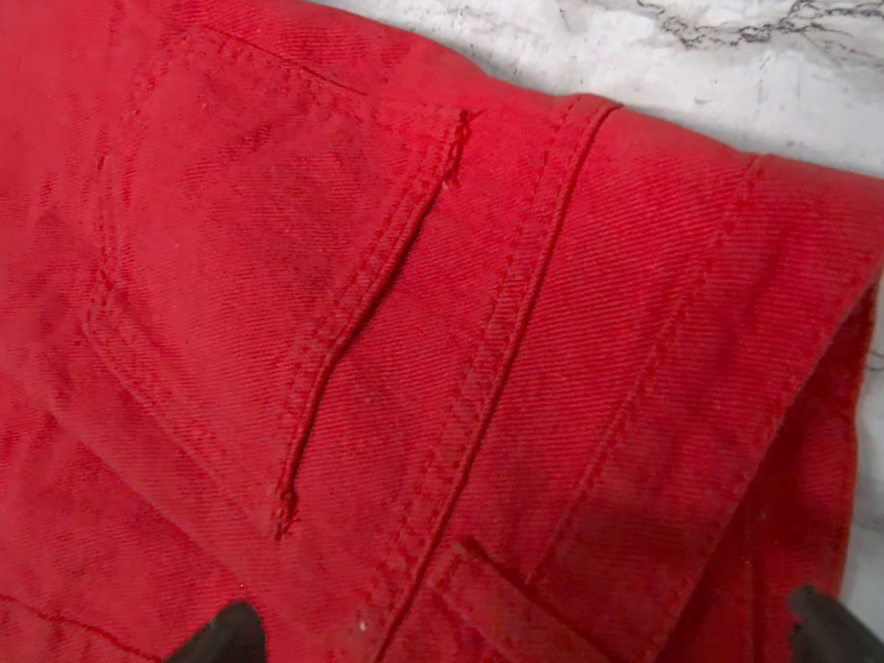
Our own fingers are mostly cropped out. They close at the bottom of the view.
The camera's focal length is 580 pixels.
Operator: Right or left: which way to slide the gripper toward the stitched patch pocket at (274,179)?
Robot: left
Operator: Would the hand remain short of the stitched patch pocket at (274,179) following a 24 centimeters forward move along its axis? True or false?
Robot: false
